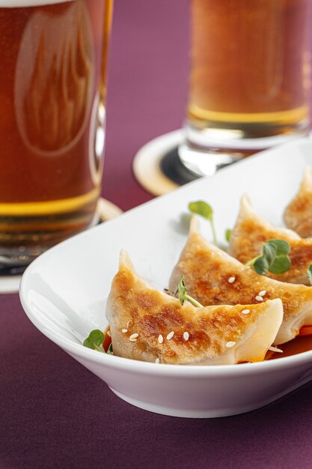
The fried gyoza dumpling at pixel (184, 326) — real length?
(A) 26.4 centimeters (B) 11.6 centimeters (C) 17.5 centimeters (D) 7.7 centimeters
(D) 7.7 centimeters
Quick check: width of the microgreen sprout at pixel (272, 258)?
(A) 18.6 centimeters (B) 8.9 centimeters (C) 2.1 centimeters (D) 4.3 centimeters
(C) 2.1 centimeters
